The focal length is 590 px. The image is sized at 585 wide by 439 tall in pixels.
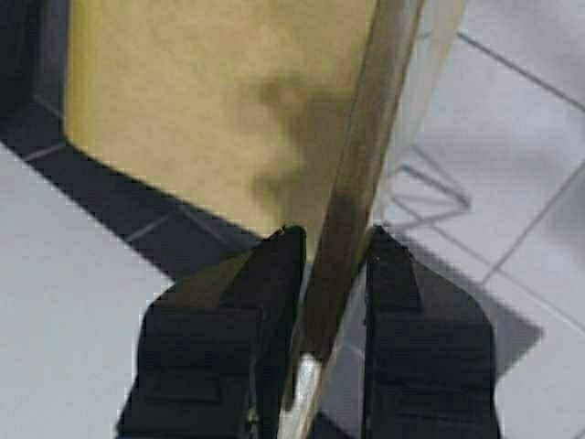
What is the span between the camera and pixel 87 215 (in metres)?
1.096

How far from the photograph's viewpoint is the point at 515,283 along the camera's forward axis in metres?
0.964

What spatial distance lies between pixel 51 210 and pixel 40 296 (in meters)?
0.197

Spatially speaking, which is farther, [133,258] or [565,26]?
[133,258]

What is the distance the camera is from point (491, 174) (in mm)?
913

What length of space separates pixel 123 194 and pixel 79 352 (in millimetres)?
384

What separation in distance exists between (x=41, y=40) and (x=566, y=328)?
109.0 cm

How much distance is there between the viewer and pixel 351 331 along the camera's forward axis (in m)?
1.165

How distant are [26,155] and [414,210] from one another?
2.468ft

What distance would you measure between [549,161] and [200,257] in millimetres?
652

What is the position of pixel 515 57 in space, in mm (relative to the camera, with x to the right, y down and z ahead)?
(281, -212, 831)

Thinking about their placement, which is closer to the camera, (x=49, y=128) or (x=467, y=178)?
(x=467, y=178)

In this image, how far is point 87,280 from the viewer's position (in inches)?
38.73

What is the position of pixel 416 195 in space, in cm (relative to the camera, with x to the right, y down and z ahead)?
(16.5, -1.8, 98.6)

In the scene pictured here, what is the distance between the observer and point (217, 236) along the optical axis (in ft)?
3.945

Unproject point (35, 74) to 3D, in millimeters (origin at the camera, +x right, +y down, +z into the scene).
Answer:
(-567, -265, 1175)

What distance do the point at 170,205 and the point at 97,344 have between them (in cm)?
37.7

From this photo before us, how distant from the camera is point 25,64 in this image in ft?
3.674

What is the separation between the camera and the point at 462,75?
874mm

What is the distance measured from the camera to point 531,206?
90.4 cm
